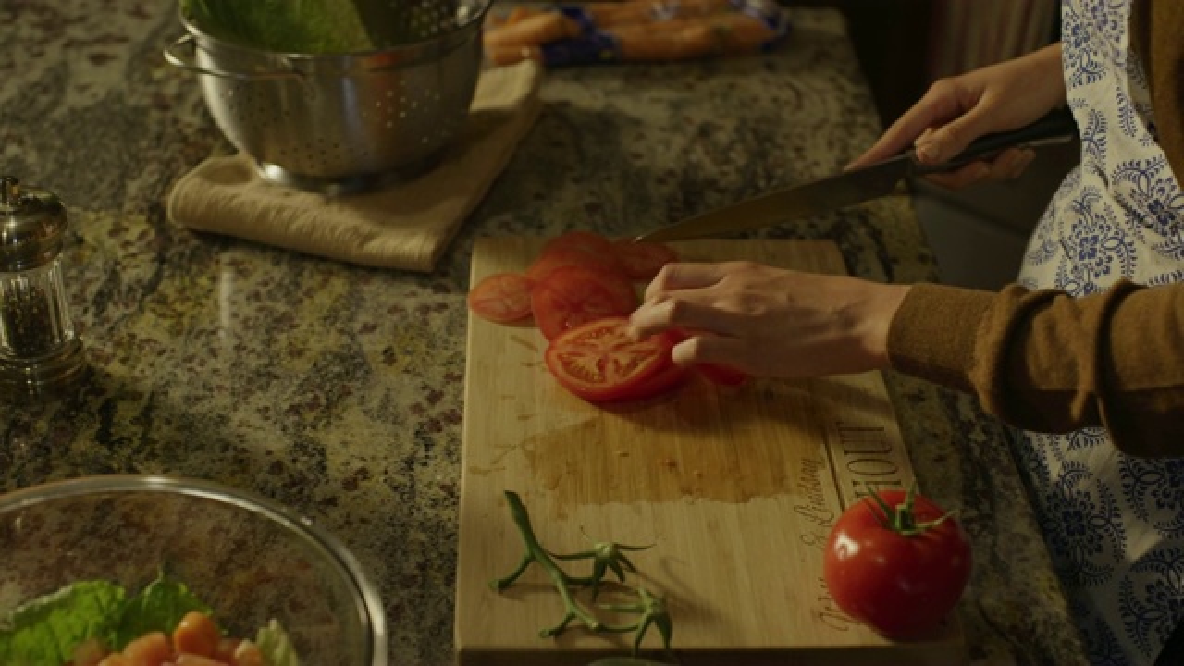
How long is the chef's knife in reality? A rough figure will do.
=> ~1 foot
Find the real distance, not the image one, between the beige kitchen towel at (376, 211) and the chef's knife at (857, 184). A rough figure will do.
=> ~1 foot
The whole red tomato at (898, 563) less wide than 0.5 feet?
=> yes
